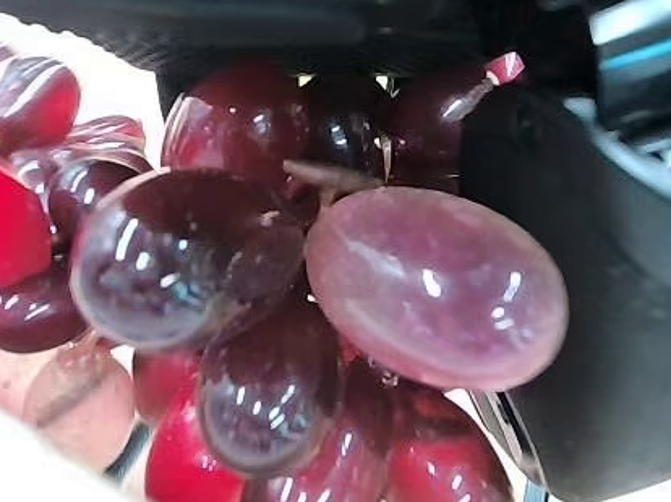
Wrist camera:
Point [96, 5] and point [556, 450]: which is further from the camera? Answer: point [556, 450]
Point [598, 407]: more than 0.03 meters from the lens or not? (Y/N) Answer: Y.
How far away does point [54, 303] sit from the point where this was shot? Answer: I'd estimate 0.075 meters.
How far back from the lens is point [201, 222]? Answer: Looks like 0.061 meters.
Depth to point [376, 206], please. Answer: 0.064 meters from the camera.
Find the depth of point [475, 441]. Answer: Somewhere near 0.081 meters.
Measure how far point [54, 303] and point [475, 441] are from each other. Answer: Somewhere around 0.070 meters.
